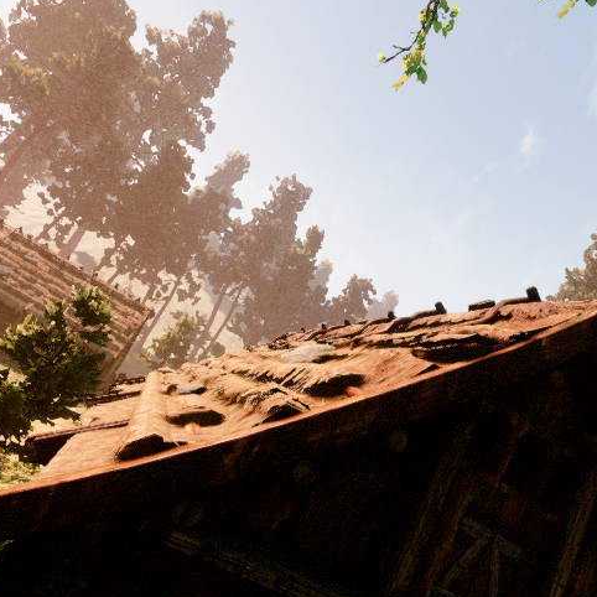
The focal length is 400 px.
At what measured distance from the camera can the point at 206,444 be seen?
284cm

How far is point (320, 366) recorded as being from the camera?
4.52m

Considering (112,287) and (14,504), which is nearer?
(14,504)

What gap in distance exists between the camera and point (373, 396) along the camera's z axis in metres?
3.33

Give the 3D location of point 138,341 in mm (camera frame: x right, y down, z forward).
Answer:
(-28514, 7885, 70096)

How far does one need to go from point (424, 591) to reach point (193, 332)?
64715mm

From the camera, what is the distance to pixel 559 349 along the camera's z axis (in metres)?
4.14

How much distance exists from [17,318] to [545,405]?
98.8ft

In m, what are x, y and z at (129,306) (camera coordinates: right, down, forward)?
(-13.39, 0.78, 31.48)

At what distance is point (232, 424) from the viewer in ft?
11.3

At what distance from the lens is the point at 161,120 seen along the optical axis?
67.2m

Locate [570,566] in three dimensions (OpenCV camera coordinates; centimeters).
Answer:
(318, 315, 436)

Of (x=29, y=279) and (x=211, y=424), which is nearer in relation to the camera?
(x=211, y=424)

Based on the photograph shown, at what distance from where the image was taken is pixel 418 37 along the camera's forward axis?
5.05 metres

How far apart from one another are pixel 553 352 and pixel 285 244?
75.3m

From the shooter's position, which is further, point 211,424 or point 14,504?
point 211,424

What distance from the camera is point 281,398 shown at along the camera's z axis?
3.32 m

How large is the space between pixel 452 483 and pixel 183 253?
203 feet

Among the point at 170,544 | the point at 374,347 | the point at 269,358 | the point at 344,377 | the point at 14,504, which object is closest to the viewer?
the point at 14,504

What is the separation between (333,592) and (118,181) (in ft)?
197

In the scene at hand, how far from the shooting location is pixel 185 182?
5734cm

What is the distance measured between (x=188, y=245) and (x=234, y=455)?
65.8 m

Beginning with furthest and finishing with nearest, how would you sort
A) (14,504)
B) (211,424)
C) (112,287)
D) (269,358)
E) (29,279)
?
1. (112,287)
2. (29,279)
3. (269,358)
4. (211,424)
5. (14,504)
